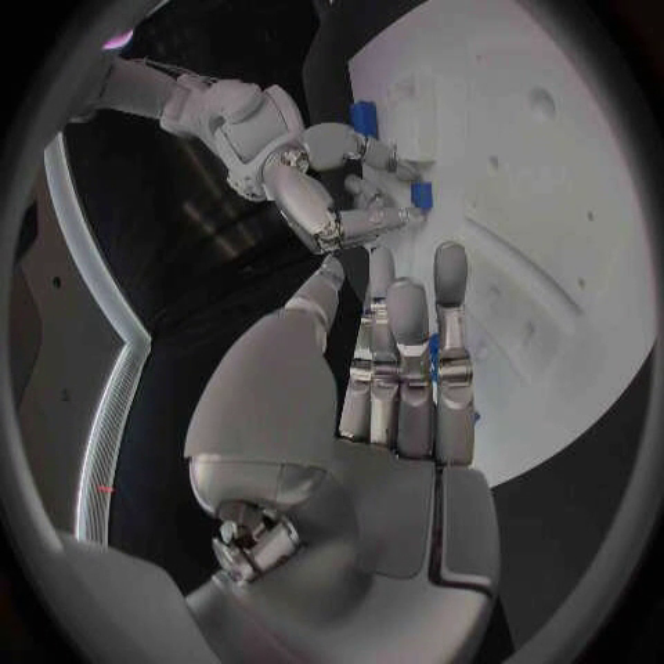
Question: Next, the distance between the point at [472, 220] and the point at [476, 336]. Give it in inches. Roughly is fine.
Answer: Estimated: 3 inches.

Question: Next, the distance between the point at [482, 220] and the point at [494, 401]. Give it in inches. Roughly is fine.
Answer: Estimated: 5 inches.

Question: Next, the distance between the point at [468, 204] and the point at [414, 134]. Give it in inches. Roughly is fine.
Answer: Estimated: 3 inches.

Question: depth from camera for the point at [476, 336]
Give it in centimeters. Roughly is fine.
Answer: Depth: 15 centimeters.

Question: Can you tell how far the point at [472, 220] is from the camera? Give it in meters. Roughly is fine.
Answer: Maybe 0.12 meters.

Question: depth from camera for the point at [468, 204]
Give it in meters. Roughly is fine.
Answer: It's roughly 0.12 meters from the lens.

